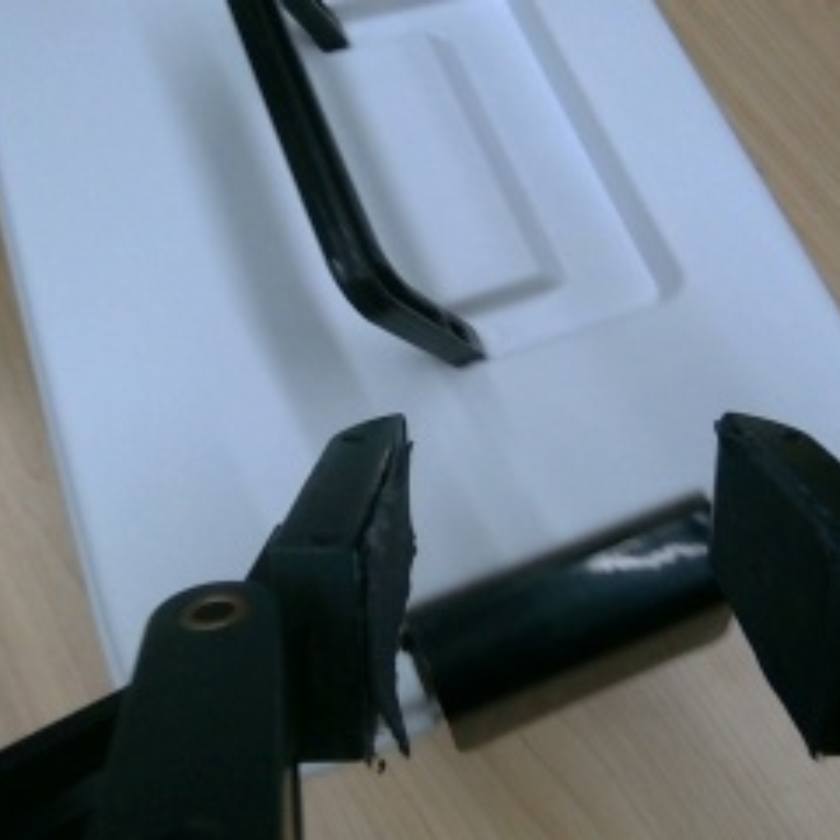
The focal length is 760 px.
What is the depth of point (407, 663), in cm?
14.7
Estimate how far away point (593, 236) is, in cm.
18.3
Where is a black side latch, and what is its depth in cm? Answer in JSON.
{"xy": [554, 621], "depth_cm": 14.9}
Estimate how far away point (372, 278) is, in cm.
13.1
